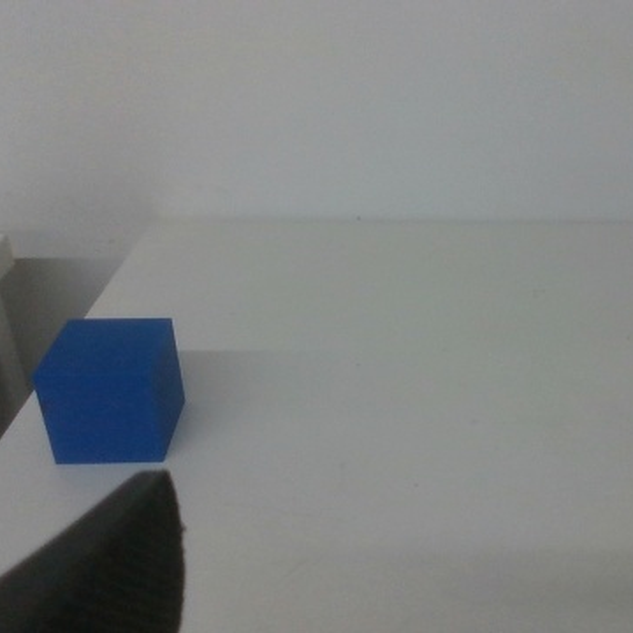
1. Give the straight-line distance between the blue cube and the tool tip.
0.280 m
